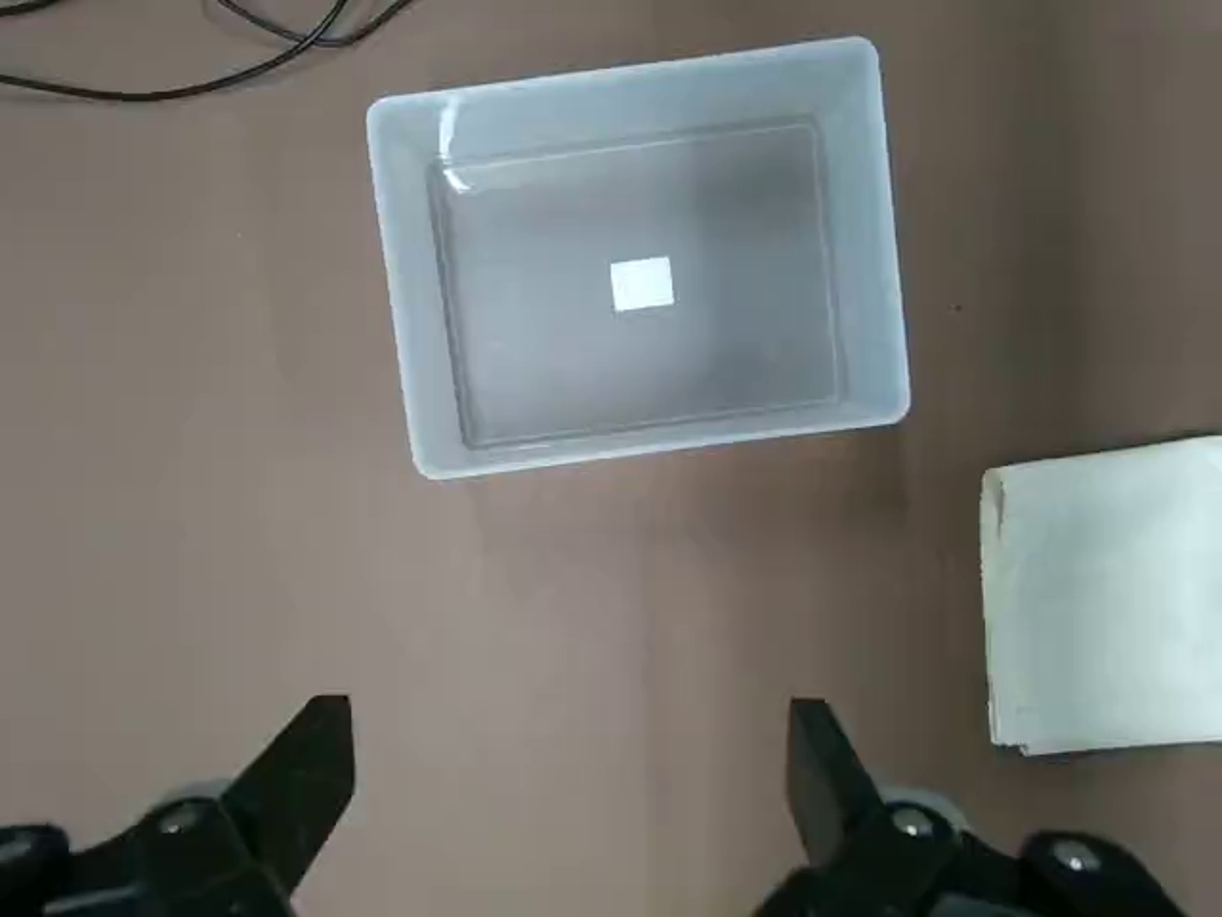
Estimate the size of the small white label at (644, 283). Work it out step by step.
Real size ≈ 4.4 cm
Endpoints: (613, 287), (670, 280)
Size in the image = √((670 − 613)² + (287 − 280)²) = 57 px
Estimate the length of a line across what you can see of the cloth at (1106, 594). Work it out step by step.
Real size ≈ 22.9 cm
Endpoints: (1098, 455), (1115, 745)
Size in the image = √((1115 − 1098)² + (745 − 455)²) = 290 px
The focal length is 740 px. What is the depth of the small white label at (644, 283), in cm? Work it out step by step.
Depth = focal length × real size / size in the image = 740 × 4.4 / 57 = 57.1 cm
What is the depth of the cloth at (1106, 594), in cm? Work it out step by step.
Depth = focal length × real size / size in the image = 740 × 22.9 / 290 = 58.4 cm
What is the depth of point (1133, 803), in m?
0.59
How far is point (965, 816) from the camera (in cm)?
59.6
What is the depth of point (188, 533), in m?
0.59
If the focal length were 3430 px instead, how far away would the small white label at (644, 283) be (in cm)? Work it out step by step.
Depth = focal length × real size / size in the image = 3430 × 4.4 / 57 = 264.8 cm
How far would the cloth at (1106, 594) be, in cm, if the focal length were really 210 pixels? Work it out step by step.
Depth = focal length × real size / size in the image = 210 × 22.9 / 290 = 16.6 cm
